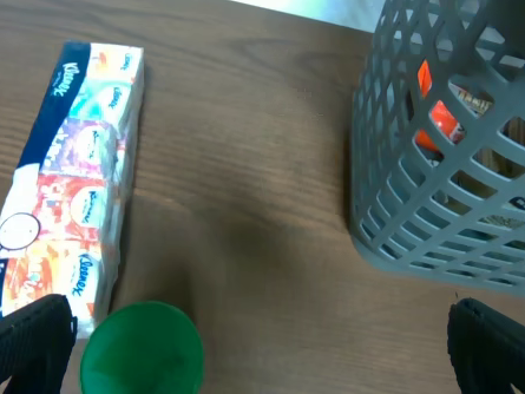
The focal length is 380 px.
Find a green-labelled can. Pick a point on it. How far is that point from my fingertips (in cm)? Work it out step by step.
Where the fingertips would meet: pixel (258, 317), depth ≈ 9.5 cm
Green-labelled can: pixel (143, 359), depth ≈ 20.8 cm
Ahead = object depth − fingertip depth = 20.8 − 9.5 = 11.3 cm
Right of the fingertips ≈ -6.4 cm
Down from the fingertips ≈ 6.3 cm
Distance = √(ahead² + right² + down²) = √(11.3² + (-6.4)² + 6.3²) = 14.4 cm
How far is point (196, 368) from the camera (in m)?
0.209
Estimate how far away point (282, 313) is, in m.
0.319
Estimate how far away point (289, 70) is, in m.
0.487
